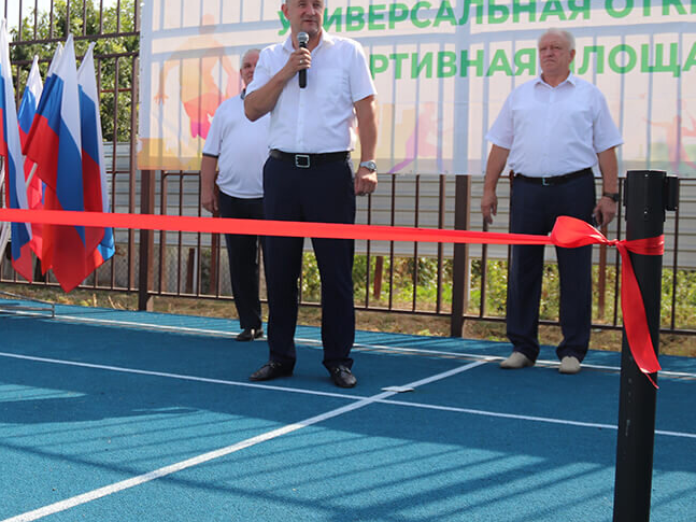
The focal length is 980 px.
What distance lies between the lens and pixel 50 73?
719cm

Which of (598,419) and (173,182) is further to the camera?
(173,182)

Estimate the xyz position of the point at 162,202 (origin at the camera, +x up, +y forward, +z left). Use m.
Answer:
(0.47, 7.91, 1.51)

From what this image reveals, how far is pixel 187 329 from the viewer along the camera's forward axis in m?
7.00

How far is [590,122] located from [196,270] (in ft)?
11.8

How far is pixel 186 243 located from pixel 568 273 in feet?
17.6

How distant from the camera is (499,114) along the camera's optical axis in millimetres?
5693

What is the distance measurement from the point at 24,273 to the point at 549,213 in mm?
4109

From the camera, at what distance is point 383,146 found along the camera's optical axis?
22.1 feet

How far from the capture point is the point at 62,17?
2147 centimetres

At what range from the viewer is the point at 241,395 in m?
4.47

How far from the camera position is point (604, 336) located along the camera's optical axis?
22.9ft

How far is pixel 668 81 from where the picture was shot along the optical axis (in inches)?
238

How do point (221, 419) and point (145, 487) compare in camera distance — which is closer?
point (145, 487)

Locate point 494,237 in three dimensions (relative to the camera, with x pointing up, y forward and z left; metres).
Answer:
(0.07, 2.80, -0.41)

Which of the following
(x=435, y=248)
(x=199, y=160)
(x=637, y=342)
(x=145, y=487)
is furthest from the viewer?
(x=435, y=248)

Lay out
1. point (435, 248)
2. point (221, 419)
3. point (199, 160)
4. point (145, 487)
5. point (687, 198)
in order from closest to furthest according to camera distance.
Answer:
point (145, 487)
point (221, 419)
point (199, 160)
point (687, 198)
point (435, 248)

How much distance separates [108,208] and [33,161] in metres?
1.28

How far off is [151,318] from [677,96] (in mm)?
4113

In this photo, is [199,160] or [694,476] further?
[199,160]

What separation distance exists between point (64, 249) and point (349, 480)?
15.4 feet

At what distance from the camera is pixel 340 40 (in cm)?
474

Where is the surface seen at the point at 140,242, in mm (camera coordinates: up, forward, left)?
(153, 8096, 1733)
